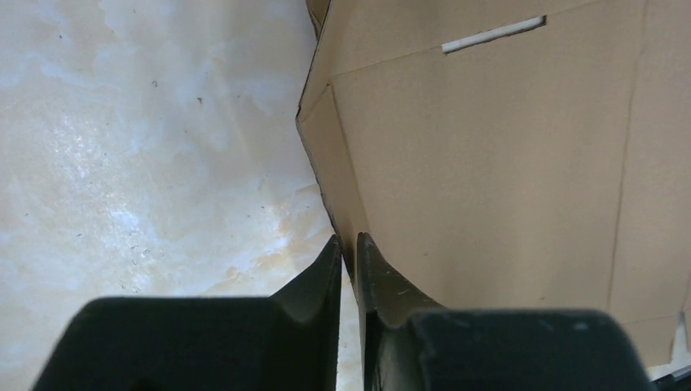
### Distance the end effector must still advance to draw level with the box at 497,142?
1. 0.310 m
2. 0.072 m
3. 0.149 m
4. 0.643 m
2.

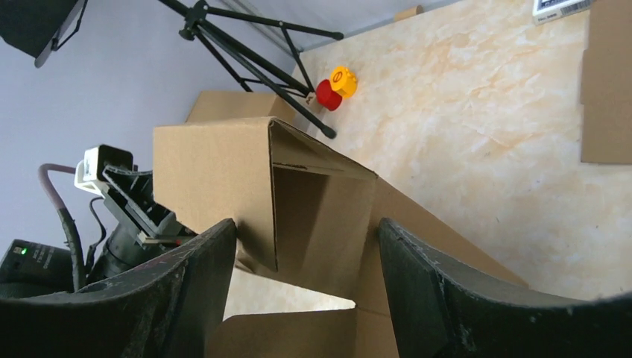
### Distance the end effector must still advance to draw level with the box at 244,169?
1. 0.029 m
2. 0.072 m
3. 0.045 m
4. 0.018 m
4.

